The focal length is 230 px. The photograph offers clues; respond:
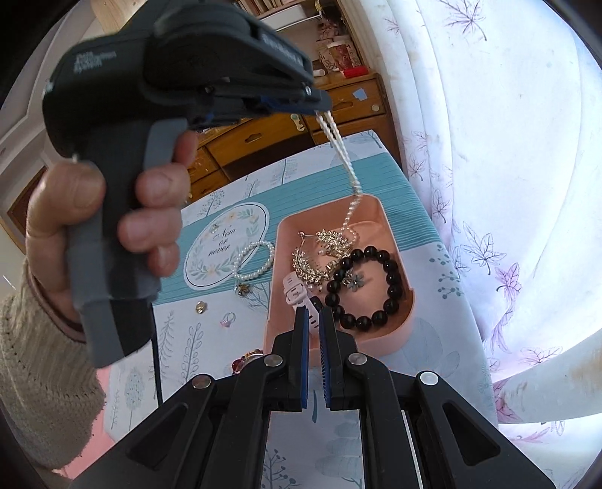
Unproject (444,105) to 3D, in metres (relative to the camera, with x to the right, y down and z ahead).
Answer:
(0.259, -0.299, 0.316)

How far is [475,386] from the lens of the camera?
0.136 metres

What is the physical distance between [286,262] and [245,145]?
0.912 metres

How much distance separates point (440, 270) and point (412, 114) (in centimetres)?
52.1

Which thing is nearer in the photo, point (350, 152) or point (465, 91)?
point (465, 91)

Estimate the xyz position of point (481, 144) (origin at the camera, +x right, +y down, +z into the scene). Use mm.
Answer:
(211, -142, 200)

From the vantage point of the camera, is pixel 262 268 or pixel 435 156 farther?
pixel 435 156

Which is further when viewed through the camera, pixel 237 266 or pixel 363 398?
pixel 237 266

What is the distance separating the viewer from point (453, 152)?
0.883 ft

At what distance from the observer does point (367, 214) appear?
28.5 cm

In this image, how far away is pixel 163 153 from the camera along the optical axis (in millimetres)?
74

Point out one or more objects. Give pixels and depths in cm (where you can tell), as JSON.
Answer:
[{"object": "pink ring", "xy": [228, 320]}, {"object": "curtain", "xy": [508, 188]}, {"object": "pearl bracelet", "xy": [256, 263]}, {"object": "gold stud", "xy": [200, 307], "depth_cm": 32.6}, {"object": "black bead bracelet", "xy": [391, 278]}, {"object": "white watch strap", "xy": [295, 292], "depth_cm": 20.0}]

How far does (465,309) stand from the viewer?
180 millimetres

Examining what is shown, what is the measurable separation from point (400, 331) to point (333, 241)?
0.156m

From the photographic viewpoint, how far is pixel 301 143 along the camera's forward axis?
94.2 centimetres

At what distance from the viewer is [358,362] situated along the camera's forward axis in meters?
0.076

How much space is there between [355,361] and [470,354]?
15.5cm

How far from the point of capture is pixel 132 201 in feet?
0.225
